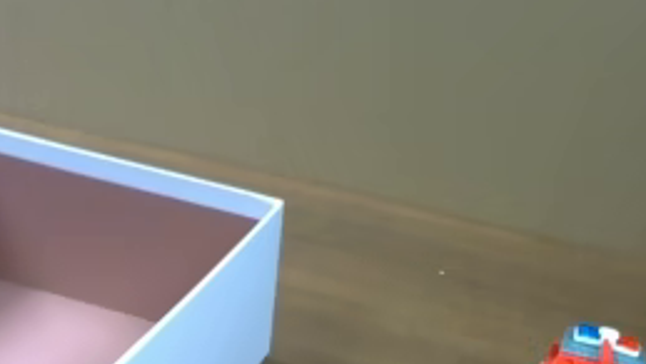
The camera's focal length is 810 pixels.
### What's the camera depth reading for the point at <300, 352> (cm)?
44.5 centimeters, roughly.

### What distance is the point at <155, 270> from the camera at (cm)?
Maybe 44.2 centimeters.

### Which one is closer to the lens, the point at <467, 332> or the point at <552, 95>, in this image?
Pretty sure it's the point at <467, 332>.

